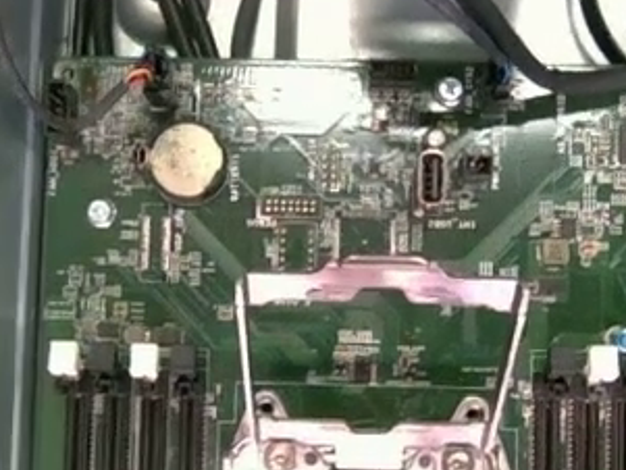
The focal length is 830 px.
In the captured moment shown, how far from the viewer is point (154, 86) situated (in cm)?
21.9

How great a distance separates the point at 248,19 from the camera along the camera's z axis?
249 mm

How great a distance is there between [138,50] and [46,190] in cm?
5.3

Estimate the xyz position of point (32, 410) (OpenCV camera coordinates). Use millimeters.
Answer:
(-76, 48, 219)

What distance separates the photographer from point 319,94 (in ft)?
0.760

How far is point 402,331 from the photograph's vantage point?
22.1 centimetres

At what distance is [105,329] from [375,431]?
0.078 metres

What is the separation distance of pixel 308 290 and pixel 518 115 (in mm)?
75

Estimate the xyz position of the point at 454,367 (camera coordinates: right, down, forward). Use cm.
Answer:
(3.8, 3.6, 21.9)

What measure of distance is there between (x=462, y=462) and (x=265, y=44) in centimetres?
13.3

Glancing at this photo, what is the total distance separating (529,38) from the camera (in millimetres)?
247

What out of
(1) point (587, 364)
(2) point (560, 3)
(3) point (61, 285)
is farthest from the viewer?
(2) point (560, 3)

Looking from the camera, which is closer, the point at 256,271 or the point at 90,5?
the point at 256,271

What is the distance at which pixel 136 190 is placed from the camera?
229 mm

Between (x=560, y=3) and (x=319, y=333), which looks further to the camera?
(x=560, y=3)

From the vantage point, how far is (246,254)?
22.5 centimetres

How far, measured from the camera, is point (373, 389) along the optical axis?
0.219 m

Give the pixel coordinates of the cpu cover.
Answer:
(377, 288)
